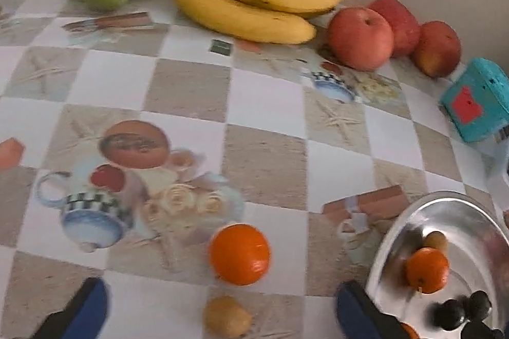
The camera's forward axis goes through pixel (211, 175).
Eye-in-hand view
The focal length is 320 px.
Report the vector from the camera to the tangerine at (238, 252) as three numbers in mm, with axes x forward, y right, z down.
=> (173, 10, 33)
